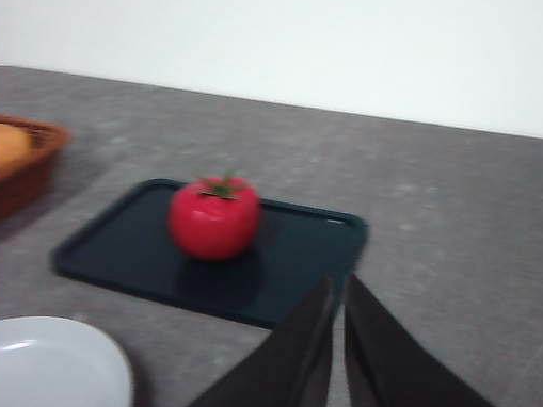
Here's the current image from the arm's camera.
the tray at (125,251) vs the plate at (58,370) nearer camera ... the plate
the tomato grasp width ... 8.0 cm
the basket camera depth ... 48.8 cm
